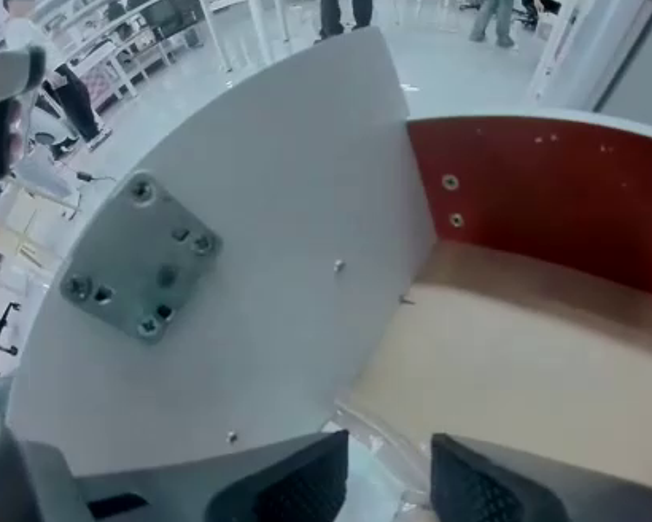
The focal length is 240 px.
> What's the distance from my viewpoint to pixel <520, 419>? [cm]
I'd say 7.6 centimetres.
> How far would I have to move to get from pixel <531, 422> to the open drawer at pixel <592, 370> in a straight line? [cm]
Approximately 4.5 centimetres.
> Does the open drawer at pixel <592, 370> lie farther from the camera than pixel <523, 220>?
nope
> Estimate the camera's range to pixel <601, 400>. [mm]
I'd estimate 55 millimetres.
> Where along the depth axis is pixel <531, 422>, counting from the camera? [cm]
Its depth is about 7.1 centimetres.
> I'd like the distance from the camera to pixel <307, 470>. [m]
Maybe 0.061 metres.
